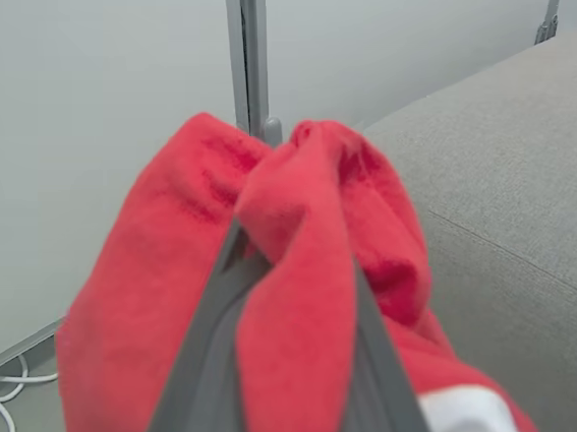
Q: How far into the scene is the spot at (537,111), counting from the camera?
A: about 0.568 metres
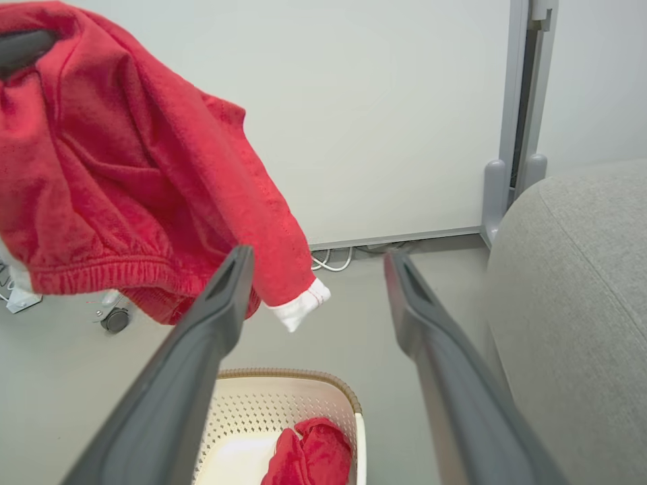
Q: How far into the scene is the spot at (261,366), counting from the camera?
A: about 0.664 metres
